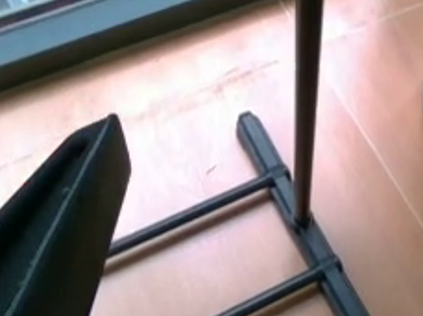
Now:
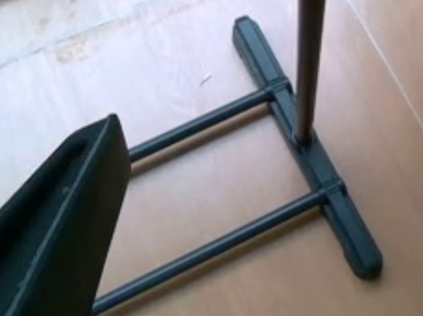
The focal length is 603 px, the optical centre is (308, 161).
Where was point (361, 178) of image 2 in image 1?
[355, 256]
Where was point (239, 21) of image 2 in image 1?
[242, 116]
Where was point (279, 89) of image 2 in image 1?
[279, 176]
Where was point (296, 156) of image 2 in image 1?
[294, 237]
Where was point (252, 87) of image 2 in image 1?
[253, 175]
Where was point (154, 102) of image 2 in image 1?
[164, 190]
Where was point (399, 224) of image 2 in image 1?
[392, 300]
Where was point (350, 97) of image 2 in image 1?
[343, 183]
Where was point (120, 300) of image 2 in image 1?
out of view
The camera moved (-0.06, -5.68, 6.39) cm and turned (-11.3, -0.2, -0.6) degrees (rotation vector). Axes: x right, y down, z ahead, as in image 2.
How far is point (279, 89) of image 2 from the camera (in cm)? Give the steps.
Same point in image 1: (279, 176)
Lens distortion: small
Without the rotation = (279, 176) rotated by (11.3, 0.2, 0.6) degrees = (281, 56)
Shift in y = 56 - 89 = -33 px
Pixels from centre = 56 - 161 = -105 px
Depth = (focal length × move down - pixels from centre × move ahead) / shift = (603 × (-5.68) - (-105) × 6.39) / (-33) = (-3425.04 - (-670.95)) / (-33) = -2754.09 / (-33) = 83.5 cm
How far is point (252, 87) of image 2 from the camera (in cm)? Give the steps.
Same point in image 1: (253, 175)
Lens distortion: small
Without the rotation = (253, 175) rotated by (11.3, 0.2, 0.6) degrees = (255, 54)
Shift in y = 54 - 87 = -33 px
Pixels from centre = 54 - 161 = -107 px
Depth = (focal length × move down - pixels from centre × move ahead) / shift = (603 × (-5.68) - (-107) × 6.39) / (-33) = (-3425.04 - (-683.73)) / (-33) = -2741.31 / (-33) = 83.1 cm
